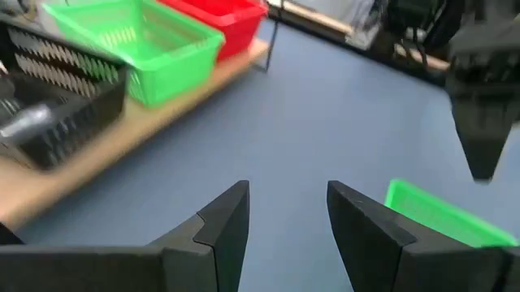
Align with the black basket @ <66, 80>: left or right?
left
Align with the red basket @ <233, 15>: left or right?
left
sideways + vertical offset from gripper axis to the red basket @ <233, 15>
1.8 inches to the left, 3.9 inches up
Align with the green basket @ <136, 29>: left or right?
left
